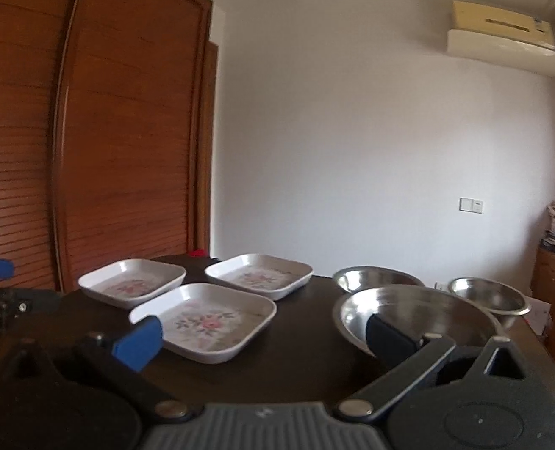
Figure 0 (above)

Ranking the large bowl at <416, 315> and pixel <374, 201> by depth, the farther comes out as pixel <374, 201>.
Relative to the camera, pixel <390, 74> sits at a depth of 188 cm.
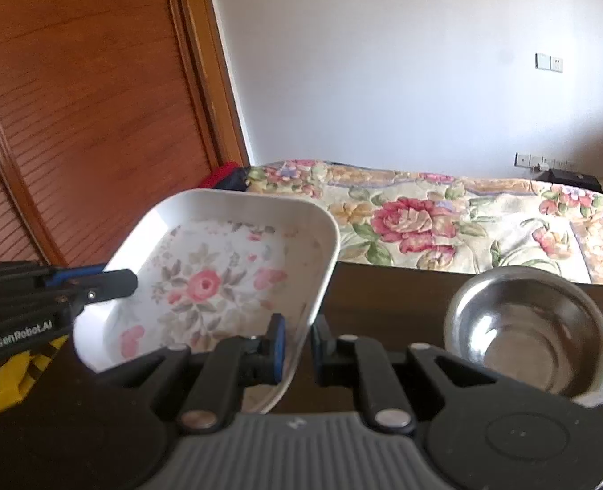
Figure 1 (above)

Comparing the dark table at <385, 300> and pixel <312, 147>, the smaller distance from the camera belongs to the dark table at <385, 300>.
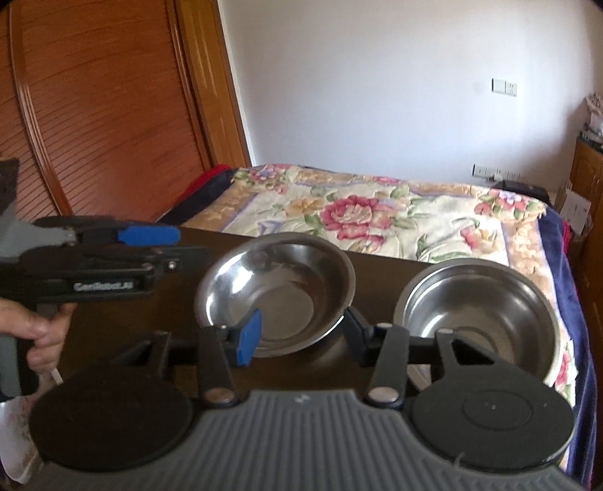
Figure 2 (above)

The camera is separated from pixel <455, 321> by 19 cm.
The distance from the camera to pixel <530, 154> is 128 cm.
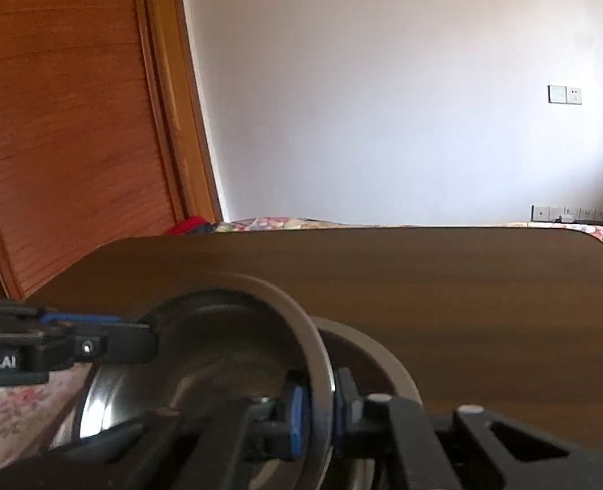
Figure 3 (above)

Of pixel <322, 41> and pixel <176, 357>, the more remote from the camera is pixel <322, 41>.
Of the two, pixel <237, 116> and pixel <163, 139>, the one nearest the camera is pixel <163, 139>.
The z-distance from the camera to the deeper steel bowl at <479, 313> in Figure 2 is 19 cm.
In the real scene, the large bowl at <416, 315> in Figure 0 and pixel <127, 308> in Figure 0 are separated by 36 cm, point to point.
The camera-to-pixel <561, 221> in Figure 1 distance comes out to 80 cm.
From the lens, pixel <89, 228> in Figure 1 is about 73 cm away.
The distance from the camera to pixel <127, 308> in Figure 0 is 37 cm.
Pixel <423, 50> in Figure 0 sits 176 cm from the camera.
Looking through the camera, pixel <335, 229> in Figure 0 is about 218 cm away.
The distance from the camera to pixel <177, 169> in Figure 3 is 139 cm.
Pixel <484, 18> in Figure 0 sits 139 cm from the camera.
